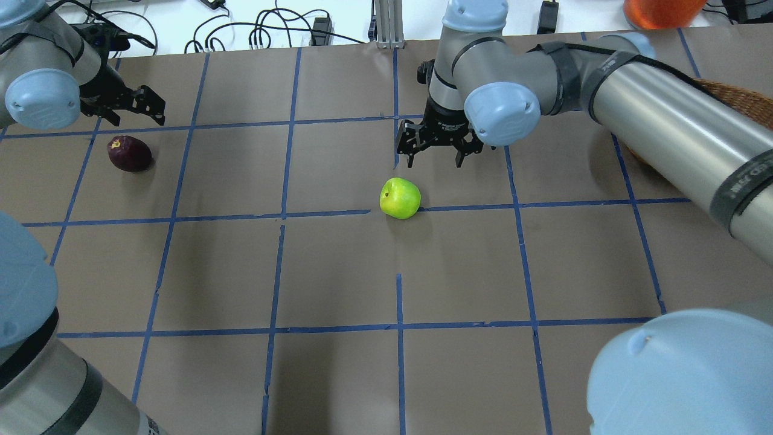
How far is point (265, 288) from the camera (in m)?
0.833
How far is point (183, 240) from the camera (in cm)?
87.9
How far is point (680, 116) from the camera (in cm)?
37.0
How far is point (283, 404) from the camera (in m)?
0.741
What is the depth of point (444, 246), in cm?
84.5
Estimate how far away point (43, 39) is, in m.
0.550
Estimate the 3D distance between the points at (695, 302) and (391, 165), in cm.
63.8
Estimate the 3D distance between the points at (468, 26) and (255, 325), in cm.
63.0
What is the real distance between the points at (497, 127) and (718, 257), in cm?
63.4
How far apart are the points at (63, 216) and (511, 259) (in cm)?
96.2
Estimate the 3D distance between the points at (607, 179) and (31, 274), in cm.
93.6
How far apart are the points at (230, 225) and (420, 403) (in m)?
0.522
